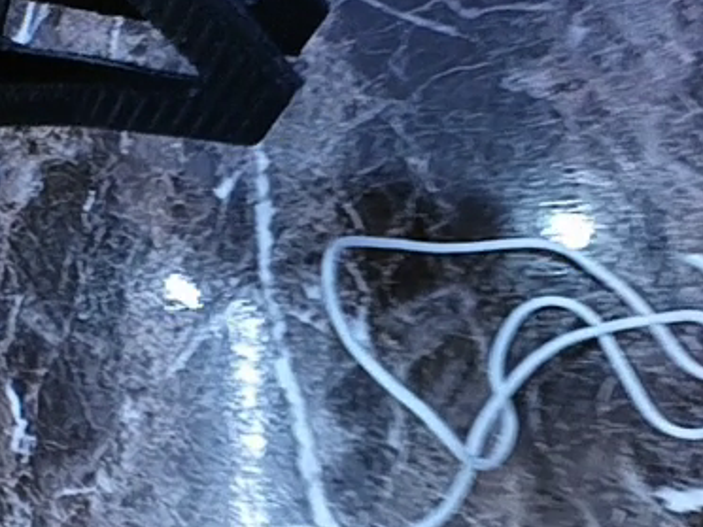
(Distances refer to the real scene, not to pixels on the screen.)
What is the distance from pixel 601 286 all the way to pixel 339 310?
0.250 ft

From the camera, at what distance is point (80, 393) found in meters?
0.210

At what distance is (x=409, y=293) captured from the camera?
0.186 metres

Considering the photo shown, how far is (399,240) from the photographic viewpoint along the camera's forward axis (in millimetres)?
192

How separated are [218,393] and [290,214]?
0.199 ft

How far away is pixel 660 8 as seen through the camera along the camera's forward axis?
19.2 cm

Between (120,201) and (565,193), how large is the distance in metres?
0.157

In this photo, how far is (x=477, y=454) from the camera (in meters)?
0.165

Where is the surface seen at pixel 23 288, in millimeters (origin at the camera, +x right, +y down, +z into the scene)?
(-130, 8, 235)

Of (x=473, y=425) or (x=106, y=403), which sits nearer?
(x=473, y=425)

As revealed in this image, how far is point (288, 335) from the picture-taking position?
0.193 meters

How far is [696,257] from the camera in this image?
16.4 cm

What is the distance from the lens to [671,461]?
149mm

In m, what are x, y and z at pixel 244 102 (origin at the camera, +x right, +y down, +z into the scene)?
(-0.018, -0.027, 0.106)

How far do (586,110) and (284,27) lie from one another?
0.099 m

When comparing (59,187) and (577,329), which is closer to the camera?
(577,329)

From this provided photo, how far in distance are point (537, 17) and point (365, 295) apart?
0.365 feet

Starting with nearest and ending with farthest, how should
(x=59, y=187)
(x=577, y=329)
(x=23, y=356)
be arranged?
(x=577, y=329) → (x=23, y=356) → (x=59, y=187)

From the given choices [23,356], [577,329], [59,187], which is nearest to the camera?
[577,329]

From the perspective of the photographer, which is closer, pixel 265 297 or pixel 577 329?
pixel 577 329

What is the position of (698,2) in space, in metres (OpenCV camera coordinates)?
(0.117, -0.092, 0.189)

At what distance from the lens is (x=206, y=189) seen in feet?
0.722

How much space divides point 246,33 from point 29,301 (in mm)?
179
